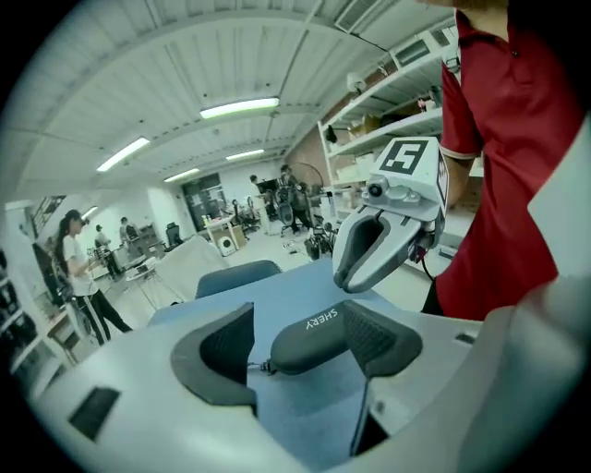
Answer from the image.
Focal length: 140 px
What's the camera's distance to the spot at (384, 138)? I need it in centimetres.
Somewhere near 117.8 centimetres.
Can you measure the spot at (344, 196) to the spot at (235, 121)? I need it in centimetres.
They're about 281.9 centimetres apart.
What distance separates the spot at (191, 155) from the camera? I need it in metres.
Depth: 3.397 metres.
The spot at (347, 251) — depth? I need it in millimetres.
The camera is 155 millimetres from the spot at (347, 251).
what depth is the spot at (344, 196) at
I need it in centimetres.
It's 199.9 centimetres away.
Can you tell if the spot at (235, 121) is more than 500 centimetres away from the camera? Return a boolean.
False
